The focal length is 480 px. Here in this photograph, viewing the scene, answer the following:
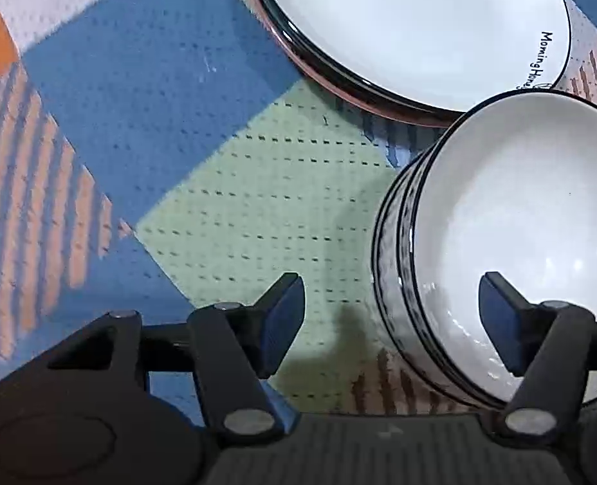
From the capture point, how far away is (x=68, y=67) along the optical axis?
0.228 meters

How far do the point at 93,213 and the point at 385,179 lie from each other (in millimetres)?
153

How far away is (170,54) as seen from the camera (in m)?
0.242

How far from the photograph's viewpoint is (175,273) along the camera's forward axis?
0.729 ft

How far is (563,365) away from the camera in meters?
0.071

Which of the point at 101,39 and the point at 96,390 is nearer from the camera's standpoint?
the point at 96,390

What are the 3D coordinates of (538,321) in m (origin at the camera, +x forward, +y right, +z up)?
(0.095, 0.051, -0.019)

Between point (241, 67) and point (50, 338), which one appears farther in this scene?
point (241, 67)

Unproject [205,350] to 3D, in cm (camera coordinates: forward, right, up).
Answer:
(8.7, -1.8, -2.0)

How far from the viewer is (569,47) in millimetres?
238

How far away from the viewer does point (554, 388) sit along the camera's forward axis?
0.066 m

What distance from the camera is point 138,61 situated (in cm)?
23.8

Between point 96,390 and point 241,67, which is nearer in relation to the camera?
point 96,390

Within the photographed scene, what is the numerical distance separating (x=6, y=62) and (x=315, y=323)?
22.0cm

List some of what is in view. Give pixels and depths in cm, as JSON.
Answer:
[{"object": "patchwork tablecloth", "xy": [227, 224], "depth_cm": 23.3}, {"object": "bench", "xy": [111, 44], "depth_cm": 23.5}]

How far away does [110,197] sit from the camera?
22.2 cm

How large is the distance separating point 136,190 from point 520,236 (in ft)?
0.576

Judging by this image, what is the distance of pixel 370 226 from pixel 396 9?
0.429 ft
